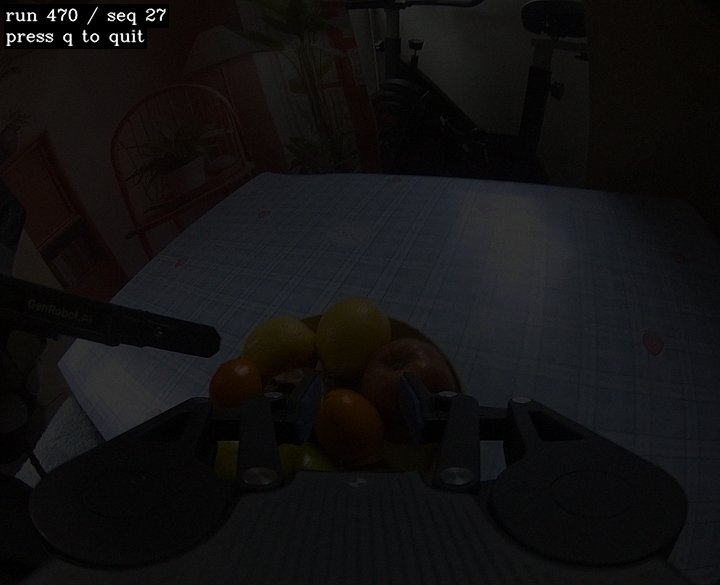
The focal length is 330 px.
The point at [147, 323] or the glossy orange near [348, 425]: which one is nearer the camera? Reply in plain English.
That would be the point at [147, 323].
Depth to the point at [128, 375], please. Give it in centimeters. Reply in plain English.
31.4 cm.
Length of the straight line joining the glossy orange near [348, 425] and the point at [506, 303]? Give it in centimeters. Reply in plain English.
About 18.4 cm, straight-line.
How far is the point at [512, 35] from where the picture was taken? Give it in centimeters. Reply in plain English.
Approximately 82.1 cm.
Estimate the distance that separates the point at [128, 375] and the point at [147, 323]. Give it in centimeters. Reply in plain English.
About 25.2 cm.
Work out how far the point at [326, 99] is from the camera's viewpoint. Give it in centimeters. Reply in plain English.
I'd say 98.2 cm.
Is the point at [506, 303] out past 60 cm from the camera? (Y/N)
N
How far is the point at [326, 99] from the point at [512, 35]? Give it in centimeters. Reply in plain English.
roughly 71.5 cm
